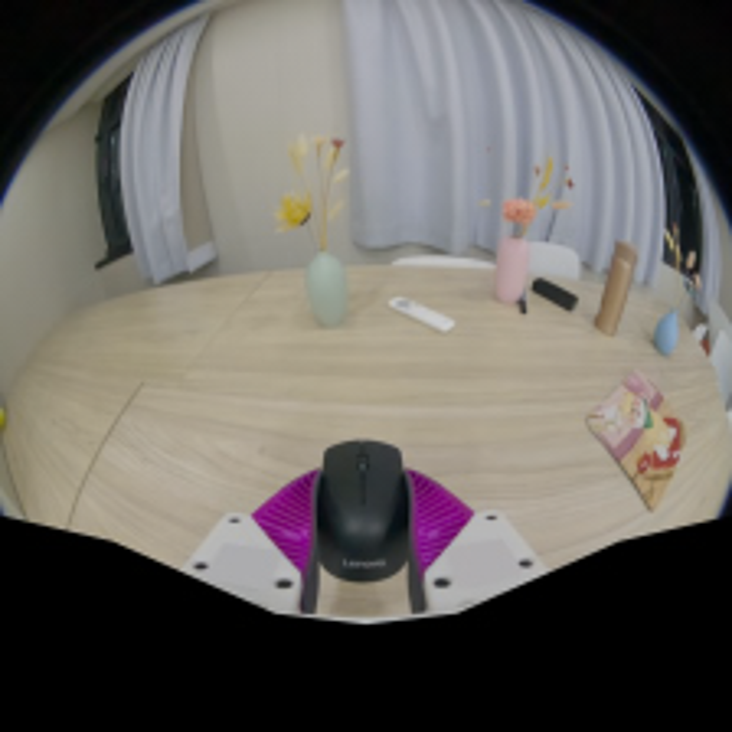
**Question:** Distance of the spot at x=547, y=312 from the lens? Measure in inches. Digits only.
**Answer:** 21.2

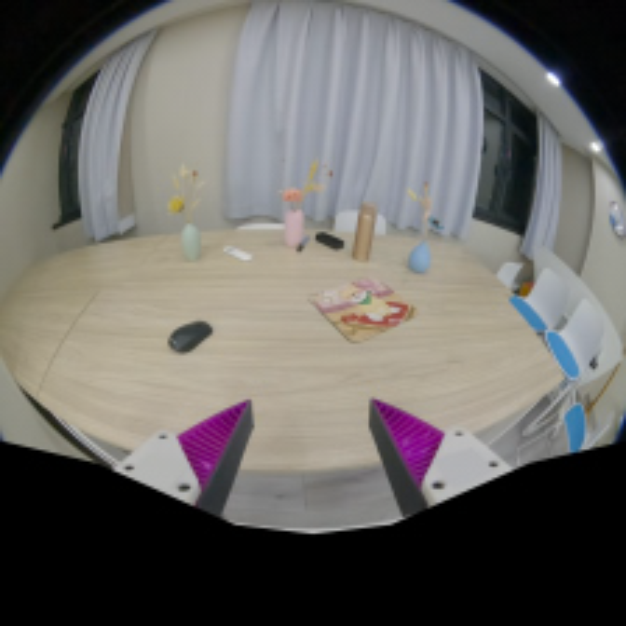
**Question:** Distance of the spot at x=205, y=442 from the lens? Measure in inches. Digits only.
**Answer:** 3.9

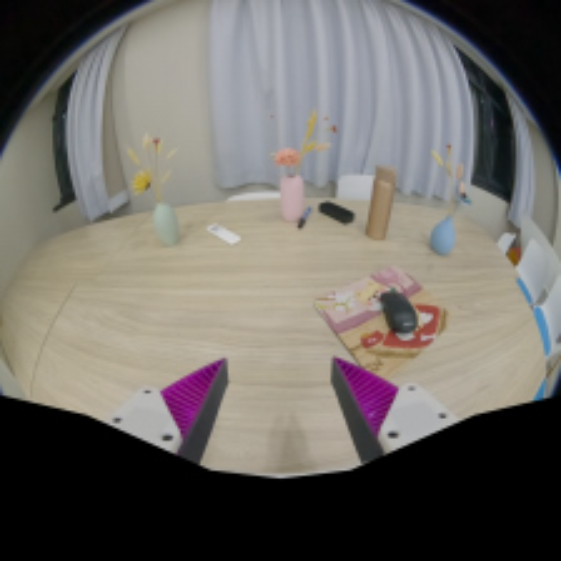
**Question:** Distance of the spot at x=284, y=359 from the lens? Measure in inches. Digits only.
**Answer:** 13.1

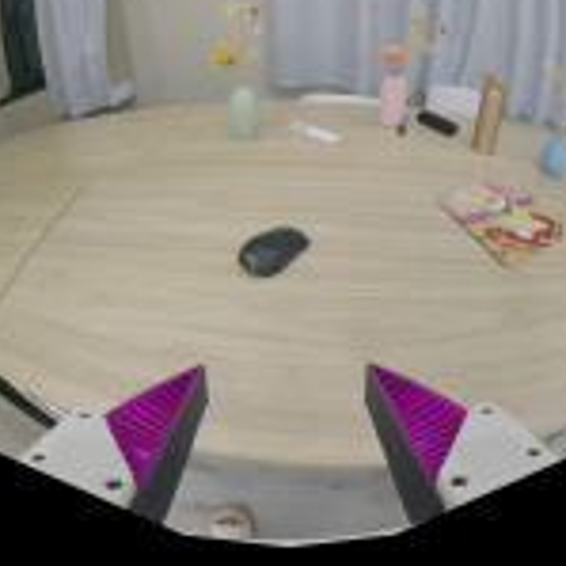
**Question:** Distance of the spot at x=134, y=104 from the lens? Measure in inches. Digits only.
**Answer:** 53.4

